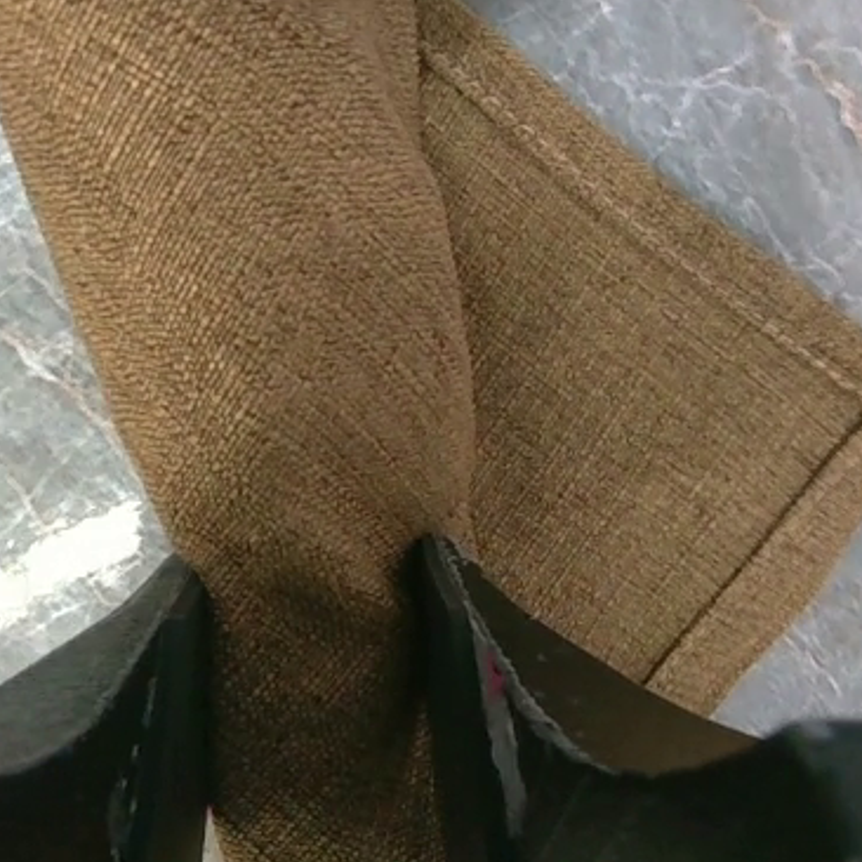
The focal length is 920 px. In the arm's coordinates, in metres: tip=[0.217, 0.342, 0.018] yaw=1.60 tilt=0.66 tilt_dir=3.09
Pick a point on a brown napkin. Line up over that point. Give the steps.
Brown napkin: at (387, 302)
Where the gripper would land: (320, 557)
Error right in the picture: about 0.008 m
Error up in the picture: about 0.042 m
Picture right, in the arm's axes = (cos(yaw), sin(yaw)) = (cos(1.60), sin(1.60)) = (-0.029, 1.000)
Picture up, in the arm's axes = (-sin(yaw), cos(yaw)) = (-1.000, -0.029)
Move = error right * picture right + error up * picture up = 0.008 * (-0.029, 1.000) + 0.042 * (-1.000, -0.029) = (-0.042, 0.007) m
Goal = tip + move = (0.217, 0.342) + (-0.042, 0.007) = (0.175, 0.349) m
Length of the move = sqrt((-0.042)^2 + 0.007^2) = 0.043 m
Lined up before moving (within 0.02 m)? 0.043 >= 0.02, so no
